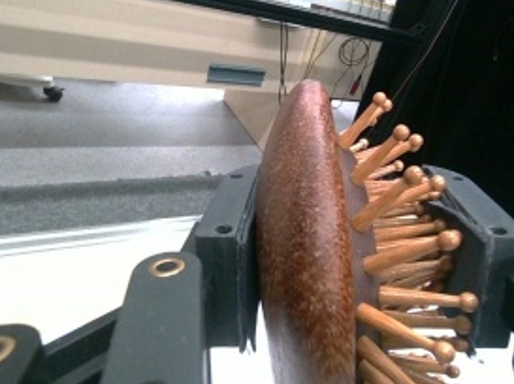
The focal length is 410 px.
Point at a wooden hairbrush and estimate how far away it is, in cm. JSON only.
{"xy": [322, 294], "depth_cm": 7.1}
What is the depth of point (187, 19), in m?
1.23
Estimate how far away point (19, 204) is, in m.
1.15
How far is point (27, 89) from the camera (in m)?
1.62
